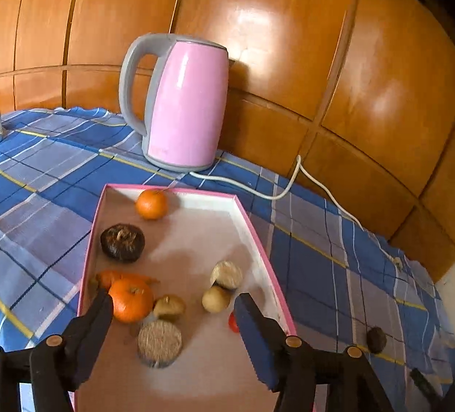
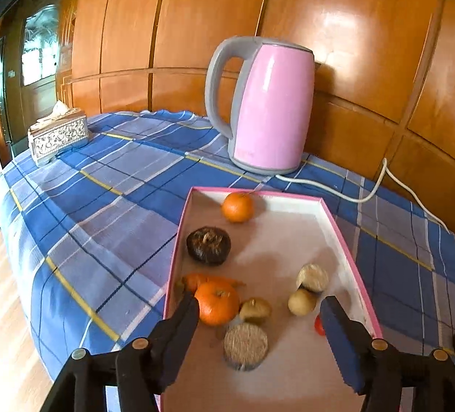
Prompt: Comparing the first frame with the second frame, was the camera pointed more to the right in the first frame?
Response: Yes.

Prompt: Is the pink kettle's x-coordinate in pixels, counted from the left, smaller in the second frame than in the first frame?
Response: No.

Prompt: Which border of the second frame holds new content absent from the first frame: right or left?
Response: Left.

